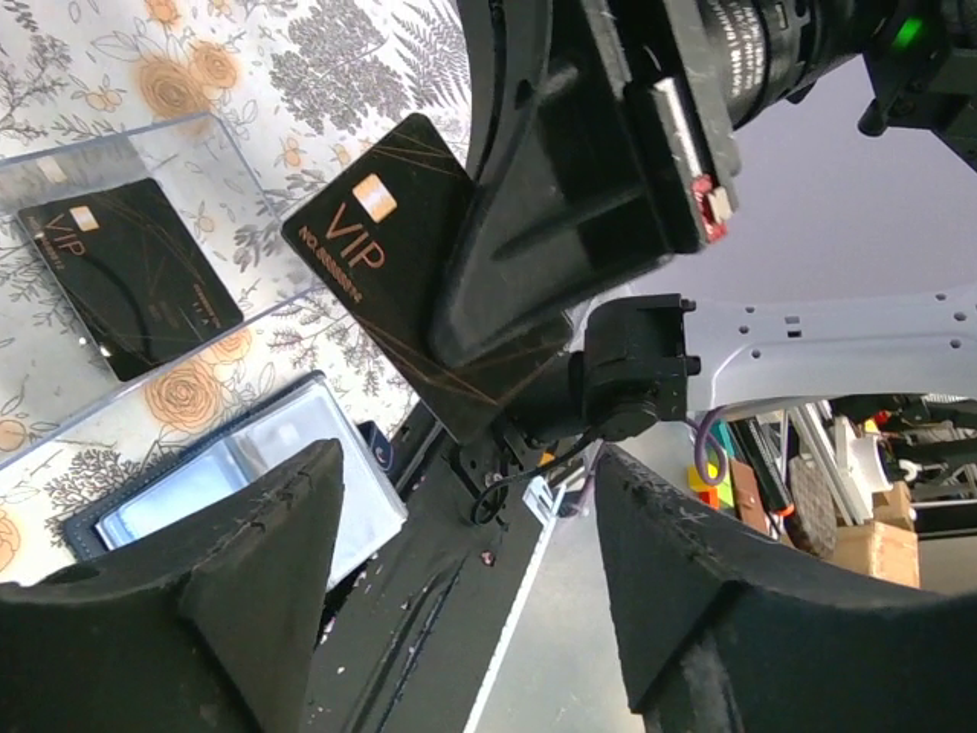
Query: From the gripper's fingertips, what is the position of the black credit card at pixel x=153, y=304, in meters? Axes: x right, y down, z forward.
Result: (-0.152, -0.052, 0.166)
